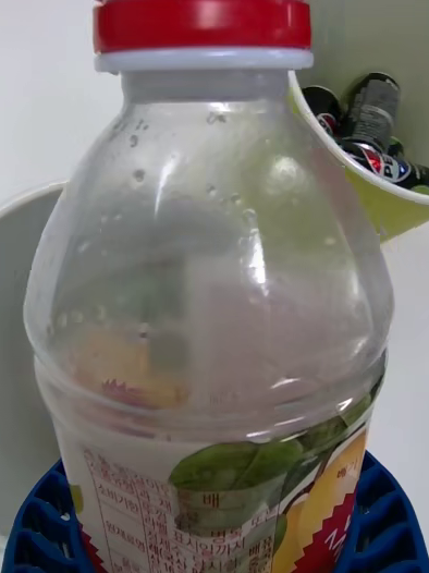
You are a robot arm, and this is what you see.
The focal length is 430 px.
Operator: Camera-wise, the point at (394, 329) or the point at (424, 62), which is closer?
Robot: point at (424, 62)
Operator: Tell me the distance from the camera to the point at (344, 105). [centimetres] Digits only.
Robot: 42.6
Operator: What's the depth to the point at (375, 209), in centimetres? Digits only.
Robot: 31.1
